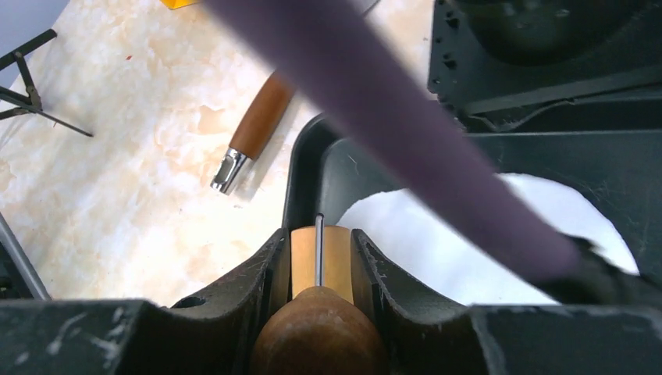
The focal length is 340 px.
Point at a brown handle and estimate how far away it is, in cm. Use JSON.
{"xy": [261, 120], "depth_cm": 27.3}
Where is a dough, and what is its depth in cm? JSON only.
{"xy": [419, 242], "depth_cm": 22.6}
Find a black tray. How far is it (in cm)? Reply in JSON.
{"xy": [605, 163], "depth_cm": 20.3}
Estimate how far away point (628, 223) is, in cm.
19.2
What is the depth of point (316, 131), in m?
0.26
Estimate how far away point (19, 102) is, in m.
0.37
